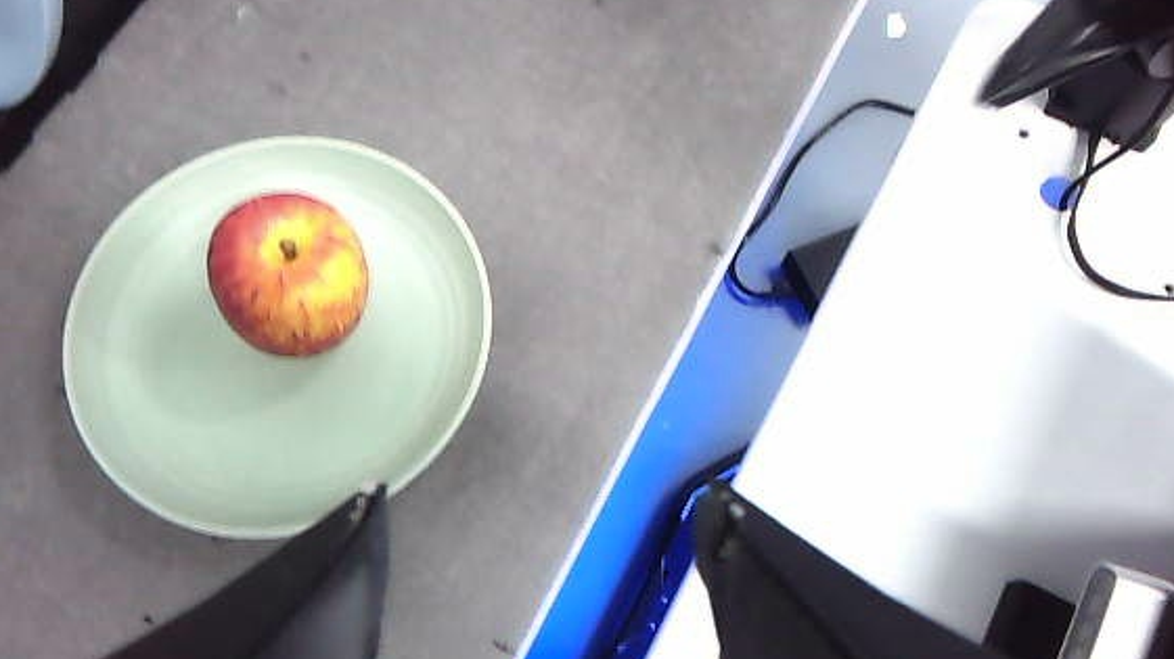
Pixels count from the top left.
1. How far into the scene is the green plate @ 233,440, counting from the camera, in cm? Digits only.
45.7
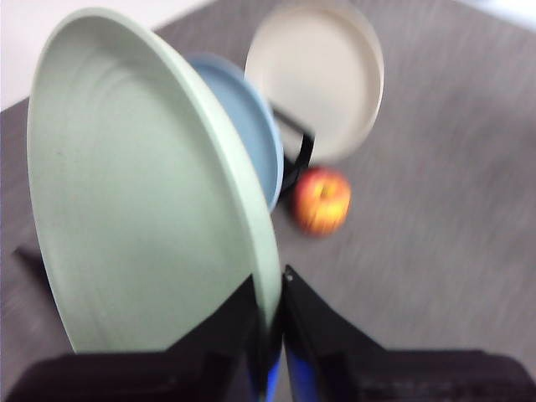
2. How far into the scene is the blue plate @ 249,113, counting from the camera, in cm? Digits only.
38.2
